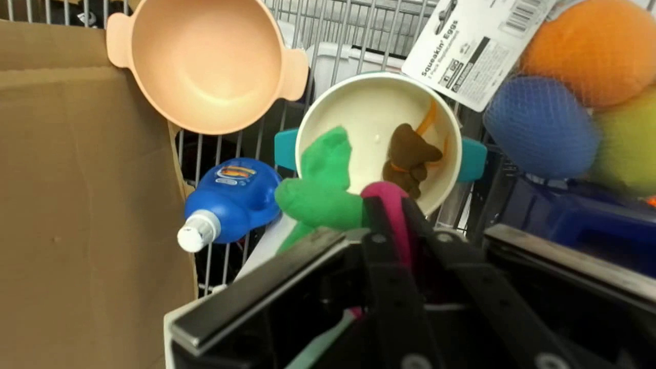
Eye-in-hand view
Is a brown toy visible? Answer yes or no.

Yes.

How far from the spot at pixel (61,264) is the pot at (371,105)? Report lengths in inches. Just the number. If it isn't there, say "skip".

10.5

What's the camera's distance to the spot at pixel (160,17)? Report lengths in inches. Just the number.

11.7

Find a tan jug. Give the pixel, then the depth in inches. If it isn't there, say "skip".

skip

